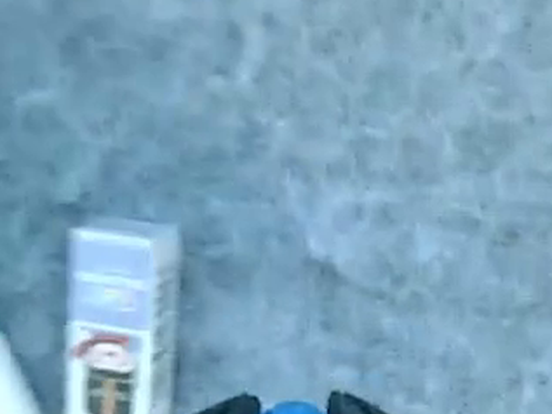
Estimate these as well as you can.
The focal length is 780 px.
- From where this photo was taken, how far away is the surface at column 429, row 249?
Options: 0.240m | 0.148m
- 0.148m
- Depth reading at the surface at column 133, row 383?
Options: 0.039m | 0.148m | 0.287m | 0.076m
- 0.148m
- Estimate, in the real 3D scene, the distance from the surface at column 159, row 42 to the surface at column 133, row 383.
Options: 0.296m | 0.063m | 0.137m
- 0.063m
